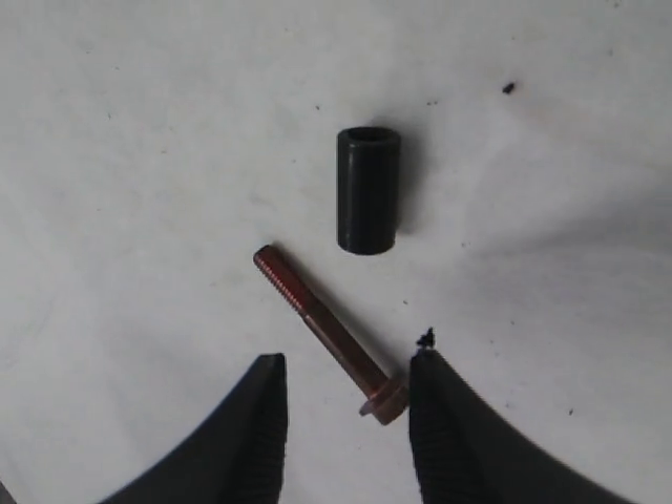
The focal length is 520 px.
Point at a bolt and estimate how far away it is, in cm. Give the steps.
Position in the image: (385, 393)
Edges: (254, 263), (398, 415)
Size in the image = sqrt((398 - 254)^2 + (415 - 263)^2) = 209 px
Real size ≈ 7.6 cm
Depth = focal length * real size / size in the image = 520 * 7.6 / 209 = 18.9 cm
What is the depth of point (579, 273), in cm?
13.8
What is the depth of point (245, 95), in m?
0.177
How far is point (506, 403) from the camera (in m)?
0.164
